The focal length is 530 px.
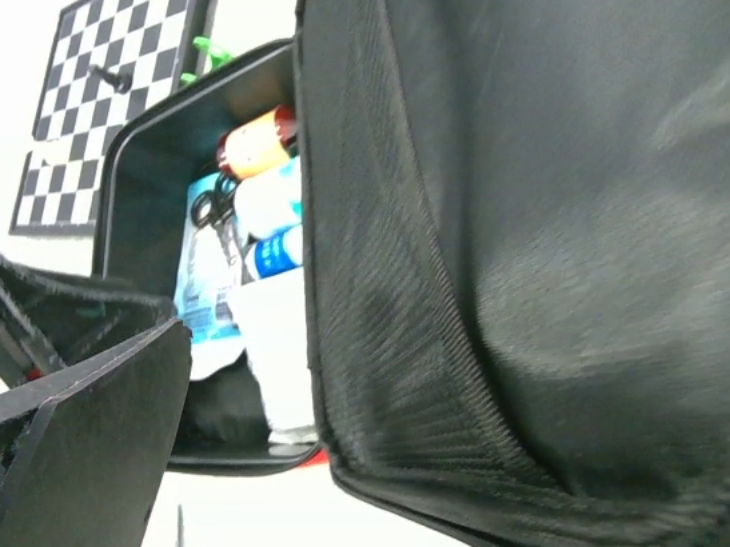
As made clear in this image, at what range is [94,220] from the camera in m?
0.535

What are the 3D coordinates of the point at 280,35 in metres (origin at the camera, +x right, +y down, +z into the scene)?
(-0.073, -0.207, 0.450)

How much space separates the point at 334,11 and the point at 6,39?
30.08 inches

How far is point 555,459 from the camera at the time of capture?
0.101 meters

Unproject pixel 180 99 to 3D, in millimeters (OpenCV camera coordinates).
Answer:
(-132, -125, 371)

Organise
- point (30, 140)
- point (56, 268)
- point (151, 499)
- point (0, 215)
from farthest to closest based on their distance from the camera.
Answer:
point (0, 215), point (30, 140), point (56, 268), point (151, 499)

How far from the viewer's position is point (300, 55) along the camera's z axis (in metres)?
0.279

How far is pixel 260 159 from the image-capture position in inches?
14.39

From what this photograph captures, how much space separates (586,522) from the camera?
88 millimetres

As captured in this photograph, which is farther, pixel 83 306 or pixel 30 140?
pixel 30 140

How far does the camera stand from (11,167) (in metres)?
0.752

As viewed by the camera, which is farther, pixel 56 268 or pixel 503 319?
pixel 56 268

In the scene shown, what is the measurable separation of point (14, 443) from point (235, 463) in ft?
0.903

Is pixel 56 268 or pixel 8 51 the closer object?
pixel 56 268

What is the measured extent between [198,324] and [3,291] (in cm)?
15.2

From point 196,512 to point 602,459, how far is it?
0.396 metres

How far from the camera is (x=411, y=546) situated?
30.2cm

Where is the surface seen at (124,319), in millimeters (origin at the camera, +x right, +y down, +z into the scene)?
(-147, 28, 317)

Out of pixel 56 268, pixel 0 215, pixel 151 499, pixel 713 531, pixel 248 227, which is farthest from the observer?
pixel 0 215

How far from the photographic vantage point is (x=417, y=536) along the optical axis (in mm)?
302

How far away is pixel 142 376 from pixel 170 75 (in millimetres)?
464

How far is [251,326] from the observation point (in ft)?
1.162

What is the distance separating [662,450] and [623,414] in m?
0.014
